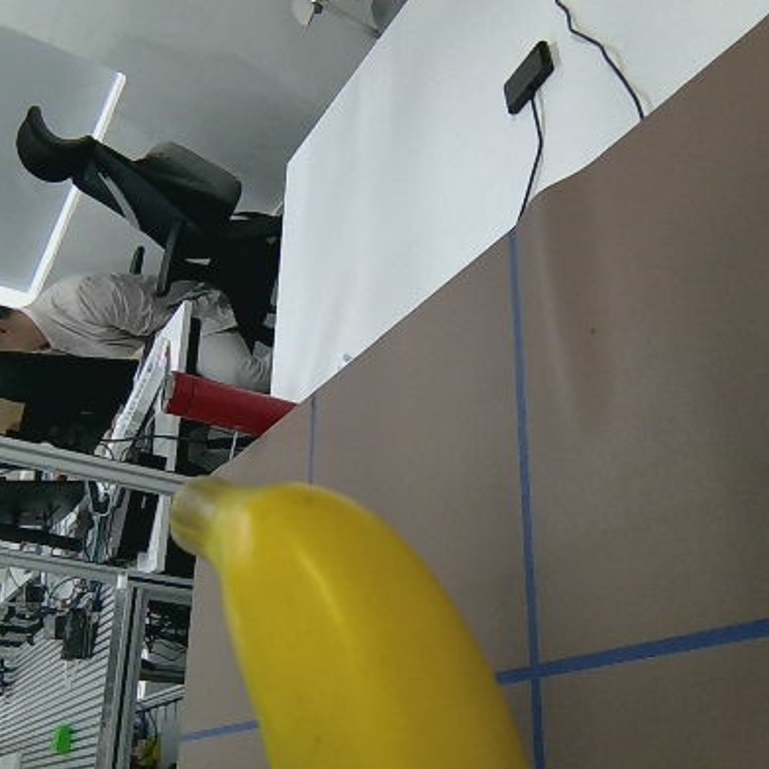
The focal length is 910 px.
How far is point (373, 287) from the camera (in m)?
1.308
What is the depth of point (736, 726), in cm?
51.7
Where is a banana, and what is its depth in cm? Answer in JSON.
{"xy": [395, 756], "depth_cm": 13.1}
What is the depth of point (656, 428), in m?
0.619
